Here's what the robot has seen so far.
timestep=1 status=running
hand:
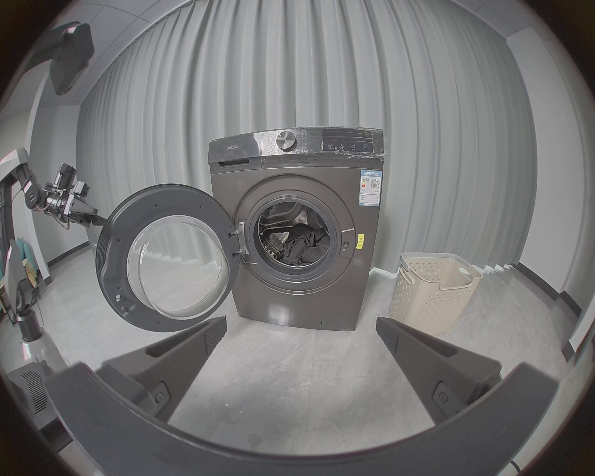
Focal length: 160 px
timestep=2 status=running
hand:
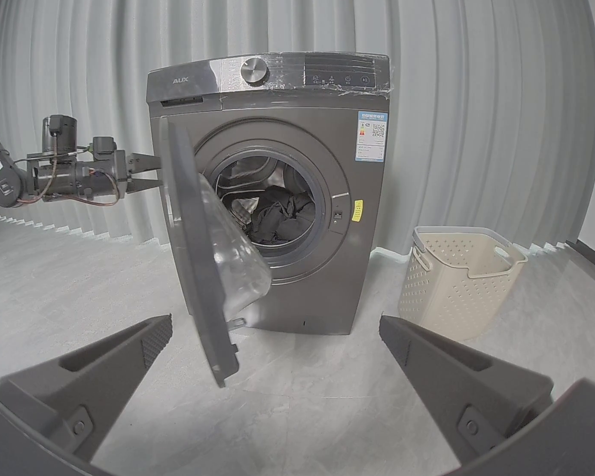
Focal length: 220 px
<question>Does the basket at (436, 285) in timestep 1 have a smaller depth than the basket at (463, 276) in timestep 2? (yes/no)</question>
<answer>Yes</answer>
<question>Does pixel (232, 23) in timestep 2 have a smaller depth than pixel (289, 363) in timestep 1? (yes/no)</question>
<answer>No</answer>
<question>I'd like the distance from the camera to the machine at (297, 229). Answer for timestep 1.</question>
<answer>Around 31.0 in</answer>
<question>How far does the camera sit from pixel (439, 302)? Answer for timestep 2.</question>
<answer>Around 24.5 in</answer>
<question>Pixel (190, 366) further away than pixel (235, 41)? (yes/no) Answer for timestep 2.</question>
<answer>No</answer>
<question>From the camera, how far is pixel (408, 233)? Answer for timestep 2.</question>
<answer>Around 46.2 in</answer>
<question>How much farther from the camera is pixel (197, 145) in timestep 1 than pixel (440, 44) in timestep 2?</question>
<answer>9.9 in</answer>
